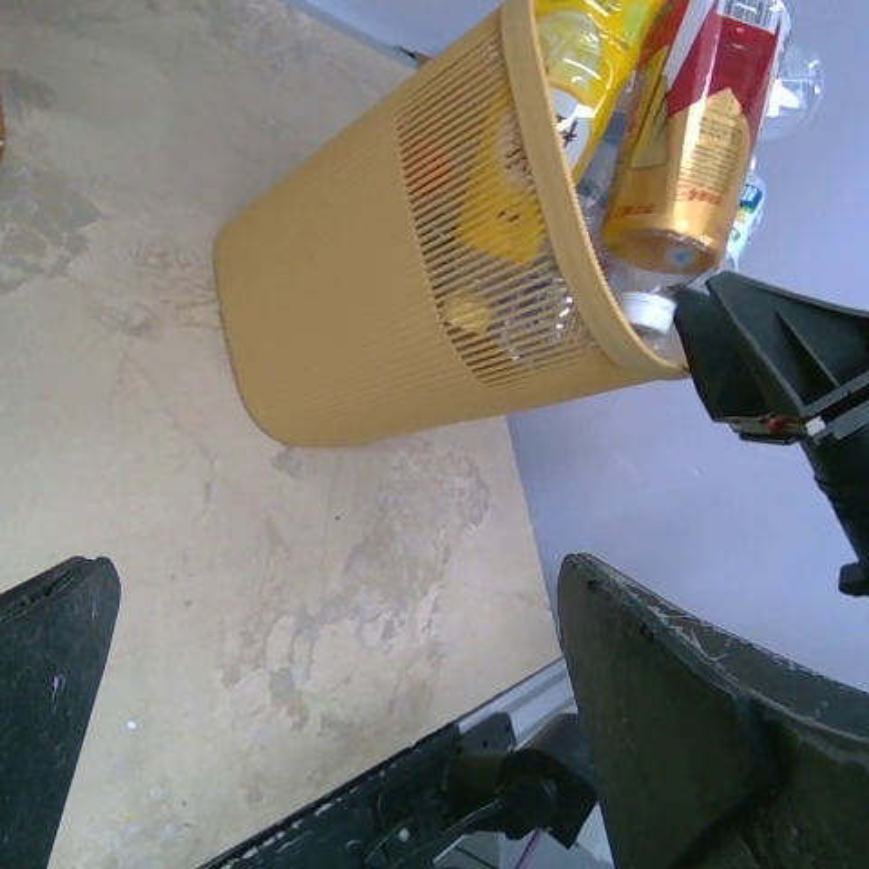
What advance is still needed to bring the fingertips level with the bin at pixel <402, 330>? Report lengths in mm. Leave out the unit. 293
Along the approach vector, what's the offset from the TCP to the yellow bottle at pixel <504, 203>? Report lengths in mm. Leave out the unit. 296
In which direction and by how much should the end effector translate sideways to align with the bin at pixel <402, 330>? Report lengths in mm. 26 right
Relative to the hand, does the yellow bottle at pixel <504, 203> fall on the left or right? right
